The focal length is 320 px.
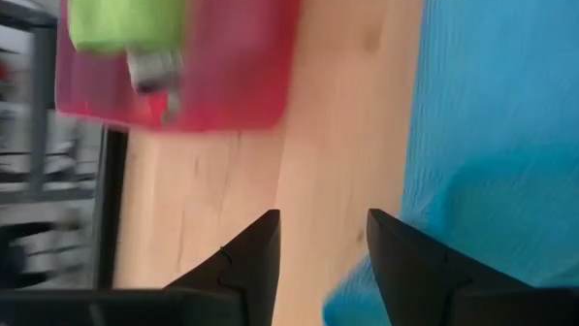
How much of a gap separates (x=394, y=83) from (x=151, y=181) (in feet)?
0.75

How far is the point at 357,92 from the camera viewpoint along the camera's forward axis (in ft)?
0.48

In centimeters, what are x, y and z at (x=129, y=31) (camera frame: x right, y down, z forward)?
(-7.5, -6.2, 14.9)

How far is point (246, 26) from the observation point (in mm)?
148

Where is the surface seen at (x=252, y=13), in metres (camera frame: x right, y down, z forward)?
(-0.017, -0.071, 0.150)

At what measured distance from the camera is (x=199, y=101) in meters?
0.13

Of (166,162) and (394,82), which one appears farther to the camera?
(166,162)

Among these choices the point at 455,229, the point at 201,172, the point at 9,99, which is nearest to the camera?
the point at 455,229

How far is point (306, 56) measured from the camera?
0.547 ft

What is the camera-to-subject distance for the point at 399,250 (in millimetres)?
79

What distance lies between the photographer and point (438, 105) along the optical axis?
11.9 cm

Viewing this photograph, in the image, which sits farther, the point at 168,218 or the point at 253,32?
the point at 168,218

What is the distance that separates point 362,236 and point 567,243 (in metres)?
0.07

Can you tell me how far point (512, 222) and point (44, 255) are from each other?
3609mm

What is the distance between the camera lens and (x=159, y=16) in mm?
143

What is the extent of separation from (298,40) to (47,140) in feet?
8.16

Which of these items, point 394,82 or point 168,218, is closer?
point 394,82

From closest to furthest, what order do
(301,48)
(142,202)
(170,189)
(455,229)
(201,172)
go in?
(455,229), (301,48), (201,172), (170,189), (142,202)

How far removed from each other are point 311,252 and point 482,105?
0.10 m

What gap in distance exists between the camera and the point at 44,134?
6.722 feet

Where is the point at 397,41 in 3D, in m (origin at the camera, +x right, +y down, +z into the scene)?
(0.046, -0.052, 0.134)

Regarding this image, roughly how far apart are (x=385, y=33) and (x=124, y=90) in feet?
0.78

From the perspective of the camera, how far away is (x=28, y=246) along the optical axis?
2654 millimetres
